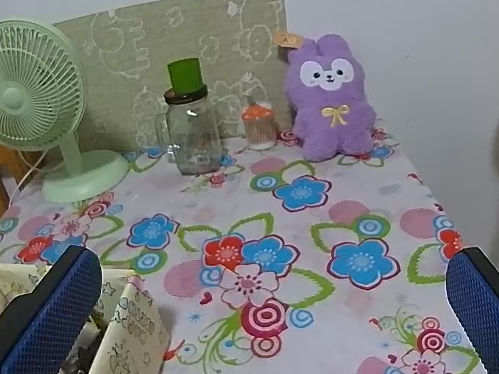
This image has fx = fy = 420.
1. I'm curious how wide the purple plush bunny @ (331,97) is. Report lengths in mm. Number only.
134
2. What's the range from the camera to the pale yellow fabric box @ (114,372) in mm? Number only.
248
